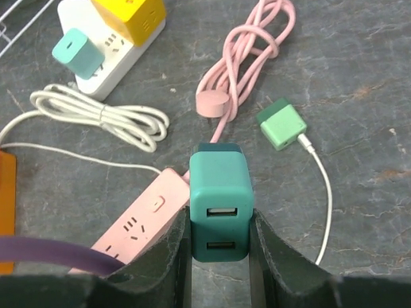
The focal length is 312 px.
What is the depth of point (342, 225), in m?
0.329
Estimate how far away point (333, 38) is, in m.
0.380
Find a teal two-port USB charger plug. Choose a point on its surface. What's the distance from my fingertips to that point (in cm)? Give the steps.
Where the fingertips would meet: pixel (223, 217), depth: about 14.9 cm
Teal two-port USB charger plug: pixel (220, 205), depth: about 12.5 cm
Ahead = object depth - fingertip depth = 12.5 - 14.9 = -2.4 cm
Right of the fingertips: about -0.1 cm
Down from the fingertips: about -0.8 cm
Total distance = sqrt(ahead^2 + right^2 + down^2) = sqrt((-2.4)^2 + (-0.1)^2 + (-0.8)^2) = 2.5 cm
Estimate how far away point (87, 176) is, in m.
0.393
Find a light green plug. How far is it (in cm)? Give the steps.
Location: (282, 125)
Edge pixels: (268, 106), (293, 140)
Size in the image = sqrt((293 - 268)^2 + (140 - 106)^2) = 42 px
Real size: about 4.7 cm
Distance from the camera = focal length * real size / size in the image = 312 * 4.7 / 42 = 34.9 cm
